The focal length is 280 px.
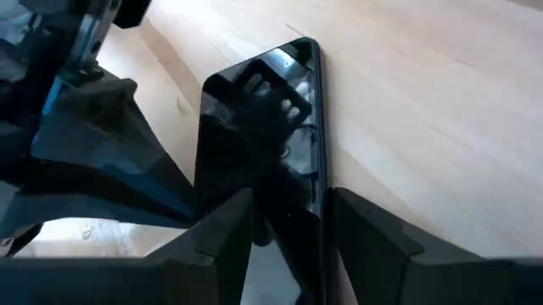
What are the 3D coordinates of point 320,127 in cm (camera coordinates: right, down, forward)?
(2.0, -1.0, 10.9)

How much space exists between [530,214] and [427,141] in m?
0.031

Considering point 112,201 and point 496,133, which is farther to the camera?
point 112,201

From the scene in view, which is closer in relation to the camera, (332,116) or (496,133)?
(496,133)

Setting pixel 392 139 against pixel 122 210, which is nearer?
pixel 392 139

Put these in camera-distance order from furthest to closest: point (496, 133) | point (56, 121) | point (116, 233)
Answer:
point (116, 233) > point (56, 121) > point (496, 133)

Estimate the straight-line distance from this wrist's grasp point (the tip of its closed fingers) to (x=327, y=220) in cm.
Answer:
1.5

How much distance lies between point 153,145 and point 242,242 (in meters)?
0.070

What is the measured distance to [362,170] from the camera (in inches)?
3.86

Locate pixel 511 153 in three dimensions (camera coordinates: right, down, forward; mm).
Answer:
(66, 0, 74)

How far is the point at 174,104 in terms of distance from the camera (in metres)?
0.170

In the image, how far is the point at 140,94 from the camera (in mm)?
196

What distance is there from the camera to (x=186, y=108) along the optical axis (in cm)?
16.2

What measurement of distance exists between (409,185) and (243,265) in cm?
5.8

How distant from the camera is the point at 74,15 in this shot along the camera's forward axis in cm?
9.4

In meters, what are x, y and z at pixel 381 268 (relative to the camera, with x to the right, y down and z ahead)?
(0.028, 0.029, 0.069)

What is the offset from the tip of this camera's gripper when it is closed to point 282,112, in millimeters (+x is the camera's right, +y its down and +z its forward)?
(-5, -36, 10)

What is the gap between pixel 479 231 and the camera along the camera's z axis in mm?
74

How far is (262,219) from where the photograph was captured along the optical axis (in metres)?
0.113

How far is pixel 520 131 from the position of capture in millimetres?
74

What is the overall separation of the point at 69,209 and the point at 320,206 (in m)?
0.102

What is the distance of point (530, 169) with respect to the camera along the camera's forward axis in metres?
0.071

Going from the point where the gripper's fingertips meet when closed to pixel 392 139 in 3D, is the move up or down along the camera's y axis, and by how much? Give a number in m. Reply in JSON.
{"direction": "up", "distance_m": 0.023}

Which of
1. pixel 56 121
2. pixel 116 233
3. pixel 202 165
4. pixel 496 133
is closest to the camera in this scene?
pixel 496 133

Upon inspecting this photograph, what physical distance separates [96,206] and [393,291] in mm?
114

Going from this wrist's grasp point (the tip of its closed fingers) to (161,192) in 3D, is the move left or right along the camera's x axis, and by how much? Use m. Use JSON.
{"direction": "left", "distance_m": 0.058}

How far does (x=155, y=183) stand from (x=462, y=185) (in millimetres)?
113
